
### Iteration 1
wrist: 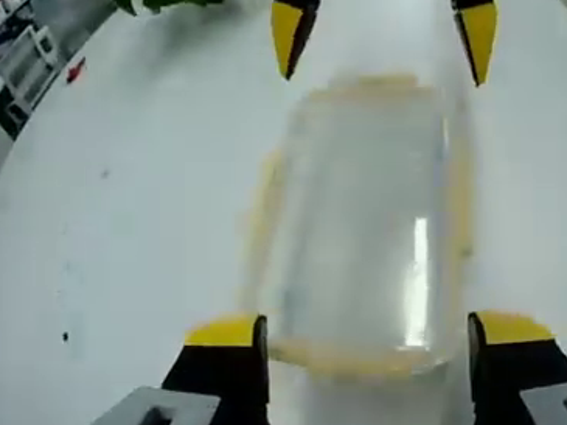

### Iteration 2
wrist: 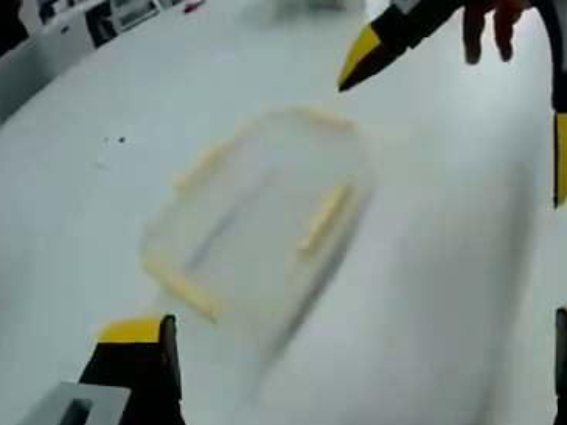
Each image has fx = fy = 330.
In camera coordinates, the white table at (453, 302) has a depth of 21 centimeters.
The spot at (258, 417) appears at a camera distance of 19 centimeters.
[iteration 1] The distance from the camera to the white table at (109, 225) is 33 centimeters.
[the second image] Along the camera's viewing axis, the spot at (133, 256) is 30 centimeters out.
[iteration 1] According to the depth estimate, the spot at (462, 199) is 21 centimeters from the camera.
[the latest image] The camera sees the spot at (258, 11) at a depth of 70 centimeters.
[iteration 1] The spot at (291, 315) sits 22 centimeters from the camera.
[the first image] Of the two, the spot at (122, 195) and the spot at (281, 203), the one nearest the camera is the spot at (281, 203).
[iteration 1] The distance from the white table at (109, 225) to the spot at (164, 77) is 24 centimeters.
